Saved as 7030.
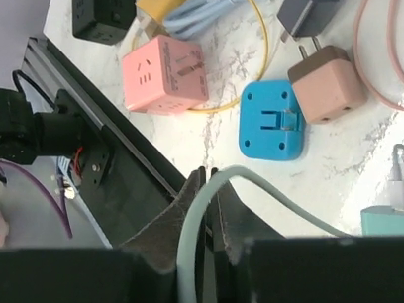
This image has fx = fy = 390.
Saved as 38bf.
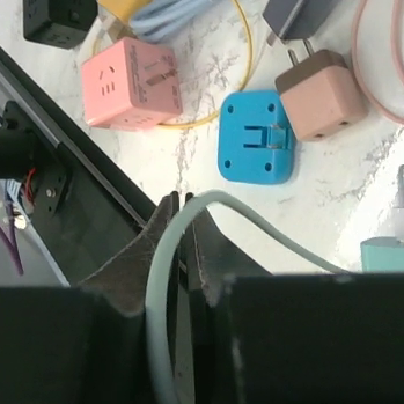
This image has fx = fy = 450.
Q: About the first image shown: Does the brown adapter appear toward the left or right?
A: Right
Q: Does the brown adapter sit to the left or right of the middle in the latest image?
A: Right
